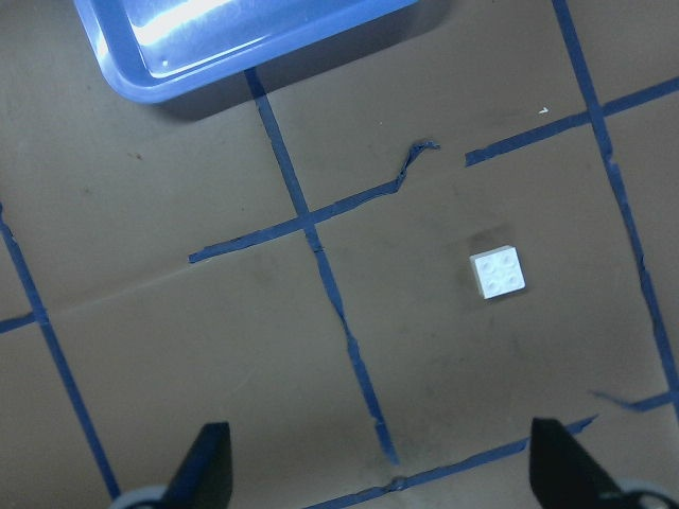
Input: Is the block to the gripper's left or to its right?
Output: Right.
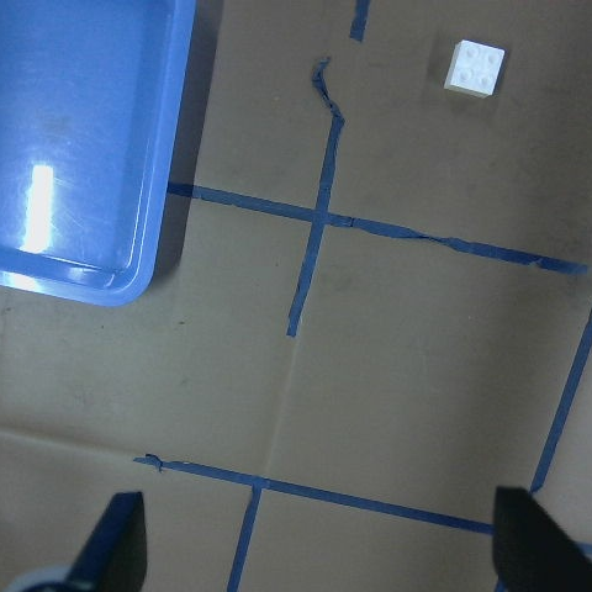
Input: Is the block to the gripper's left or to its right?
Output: Right.
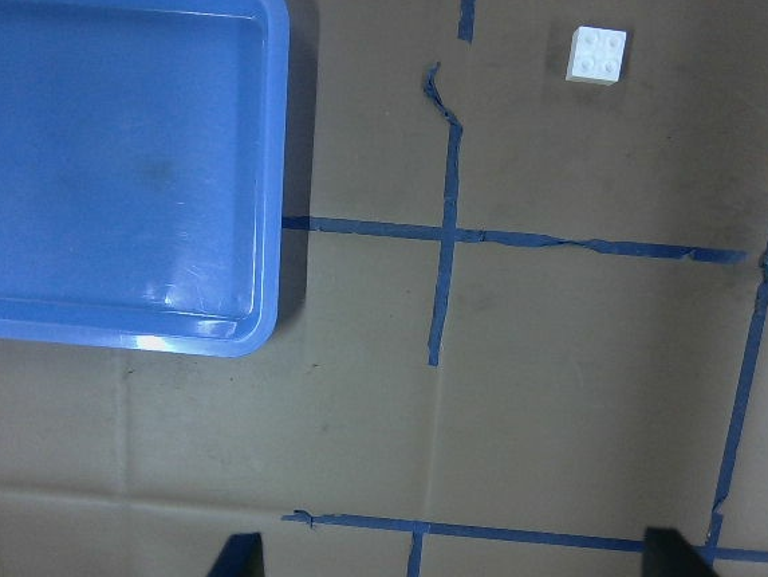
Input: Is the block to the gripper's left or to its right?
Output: Right.
